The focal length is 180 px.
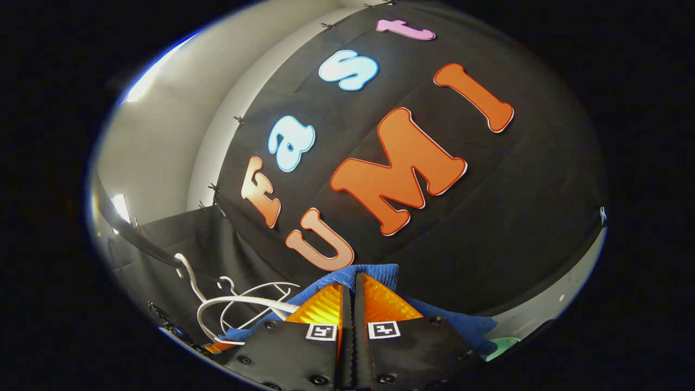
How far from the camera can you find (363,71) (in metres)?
0.436

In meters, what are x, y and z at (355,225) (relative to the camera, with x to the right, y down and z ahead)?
(0.025, 0.107, 0.605)

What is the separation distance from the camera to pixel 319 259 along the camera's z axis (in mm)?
674

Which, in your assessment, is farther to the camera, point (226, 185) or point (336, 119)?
point (226, 185)

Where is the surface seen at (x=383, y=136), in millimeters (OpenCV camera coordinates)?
(106, -223, 499)

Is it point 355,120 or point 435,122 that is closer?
point 435,122

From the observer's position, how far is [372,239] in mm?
600

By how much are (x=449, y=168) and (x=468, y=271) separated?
487 mm

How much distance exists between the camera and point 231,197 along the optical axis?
78.4 cm

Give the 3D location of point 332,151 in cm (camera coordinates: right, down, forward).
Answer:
(-5.6, -18.4, 56.9)

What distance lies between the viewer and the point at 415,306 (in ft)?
0.340

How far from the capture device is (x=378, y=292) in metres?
0.103

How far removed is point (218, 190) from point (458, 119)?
3.963ft

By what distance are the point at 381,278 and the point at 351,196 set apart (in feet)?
1.503

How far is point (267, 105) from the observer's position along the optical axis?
637 millimetres

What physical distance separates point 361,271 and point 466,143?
0.497 meters

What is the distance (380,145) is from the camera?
51.4 centimetres

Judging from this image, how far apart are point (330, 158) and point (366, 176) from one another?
5.56 inches

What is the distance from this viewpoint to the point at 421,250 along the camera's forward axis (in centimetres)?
56.4

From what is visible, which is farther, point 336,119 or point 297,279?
point 297,279

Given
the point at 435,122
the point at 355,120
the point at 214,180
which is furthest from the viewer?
the point at 214,180

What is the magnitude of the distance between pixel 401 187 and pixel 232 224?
0.916 metres

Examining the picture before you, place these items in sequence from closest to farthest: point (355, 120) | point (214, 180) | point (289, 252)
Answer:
point (355, 120) → point (289, 252) → point (214, 180)
